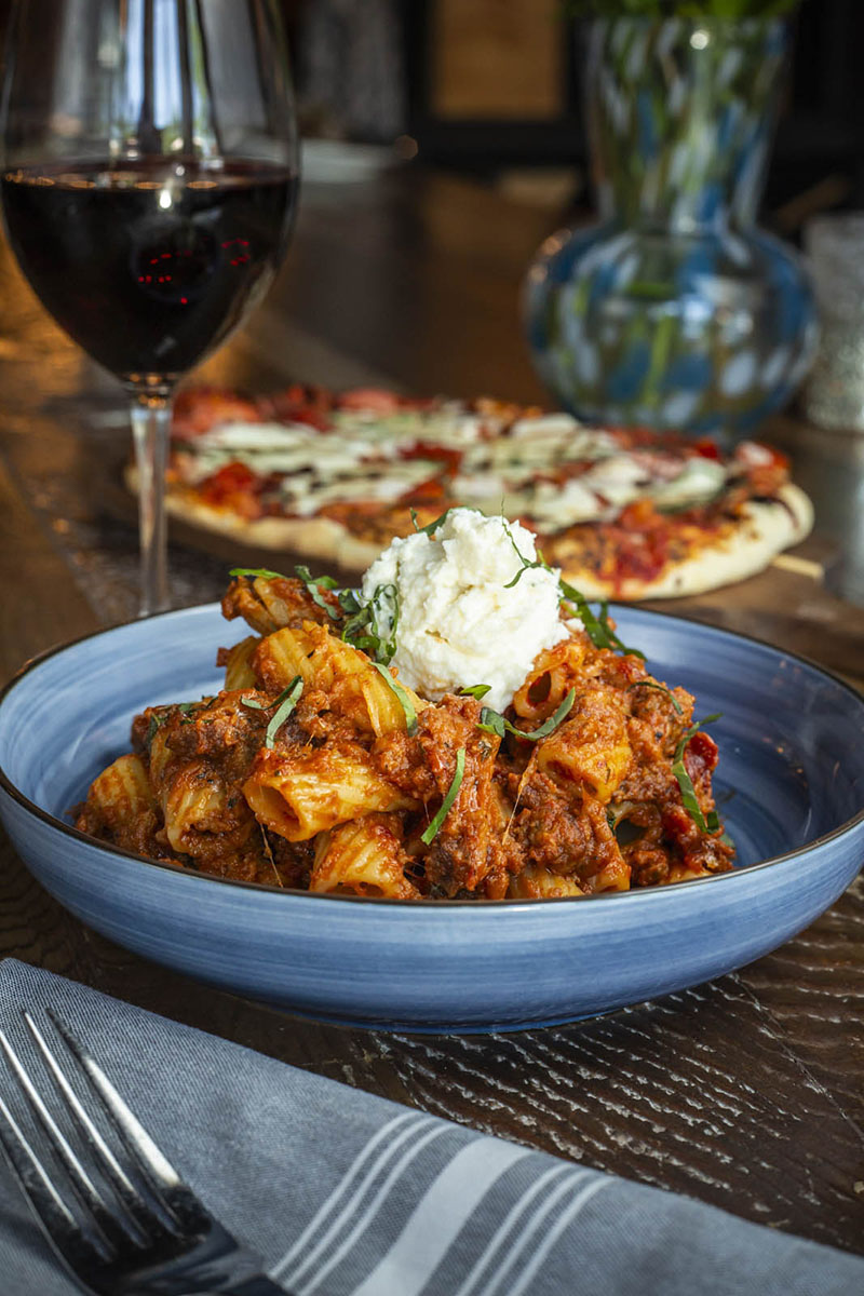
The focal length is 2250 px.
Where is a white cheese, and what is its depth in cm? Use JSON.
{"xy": [469, 607], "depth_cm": 60.0}
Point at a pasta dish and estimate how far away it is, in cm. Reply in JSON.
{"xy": [422, 747], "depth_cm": 57.5}
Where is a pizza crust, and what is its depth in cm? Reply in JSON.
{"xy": [674, 583], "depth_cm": 86.2}
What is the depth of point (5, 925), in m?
0.614
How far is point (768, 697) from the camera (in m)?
0.660
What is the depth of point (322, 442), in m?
1.048
